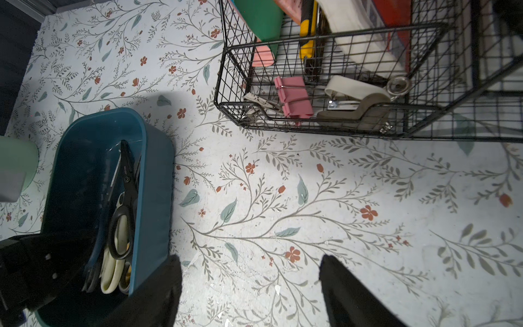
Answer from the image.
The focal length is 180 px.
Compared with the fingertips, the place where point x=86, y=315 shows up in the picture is lower.
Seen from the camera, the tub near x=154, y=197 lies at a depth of 22 centimetres.
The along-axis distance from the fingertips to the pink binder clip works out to 15 centimetres.
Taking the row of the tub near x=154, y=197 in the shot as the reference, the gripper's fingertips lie below it.
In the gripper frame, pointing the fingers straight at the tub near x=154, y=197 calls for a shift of 12 centimetres to the left and 5 centimetres down.
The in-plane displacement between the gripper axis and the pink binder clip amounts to 4 centimetres to the right and 6 centimetres up.
